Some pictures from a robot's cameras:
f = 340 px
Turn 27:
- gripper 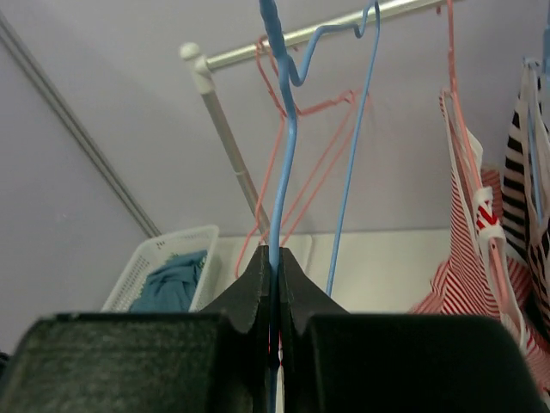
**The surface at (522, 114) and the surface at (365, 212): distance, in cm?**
40.5

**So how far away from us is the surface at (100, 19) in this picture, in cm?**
67.9

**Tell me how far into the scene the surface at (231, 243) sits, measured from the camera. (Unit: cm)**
100.2

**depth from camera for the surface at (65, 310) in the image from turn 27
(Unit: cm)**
86.7

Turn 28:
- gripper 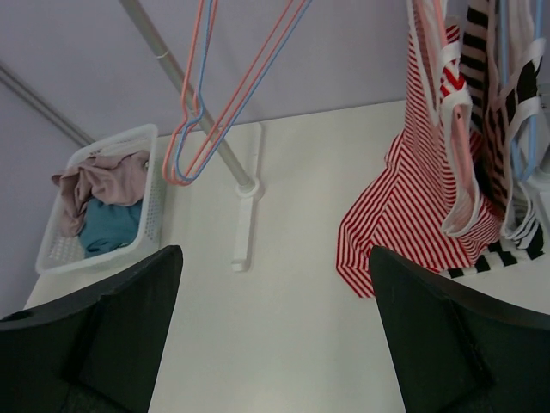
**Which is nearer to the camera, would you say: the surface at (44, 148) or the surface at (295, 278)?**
surface at (295, 278)

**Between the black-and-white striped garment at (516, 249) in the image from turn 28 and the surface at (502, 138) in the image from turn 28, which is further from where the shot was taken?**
black-and-white striped garment at (516, 249) in the image from turn 28

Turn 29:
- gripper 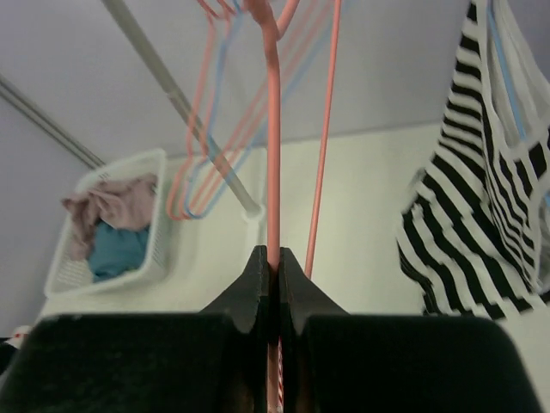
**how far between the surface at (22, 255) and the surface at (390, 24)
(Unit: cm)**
95.8

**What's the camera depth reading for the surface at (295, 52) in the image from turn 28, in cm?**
65.8

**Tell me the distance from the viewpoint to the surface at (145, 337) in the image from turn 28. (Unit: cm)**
11.0

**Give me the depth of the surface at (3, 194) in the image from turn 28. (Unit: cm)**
79.4

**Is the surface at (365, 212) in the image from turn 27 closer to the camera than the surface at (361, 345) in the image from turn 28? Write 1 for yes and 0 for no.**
0

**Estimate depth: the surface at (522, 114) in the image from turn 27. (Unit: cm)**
44.2

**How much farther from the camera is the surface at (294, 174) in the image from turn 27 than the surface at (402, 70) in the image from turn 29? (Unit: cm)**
17.4

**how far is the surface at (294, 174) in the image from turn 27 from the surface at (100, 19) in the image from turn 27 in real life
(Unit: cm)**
51.6

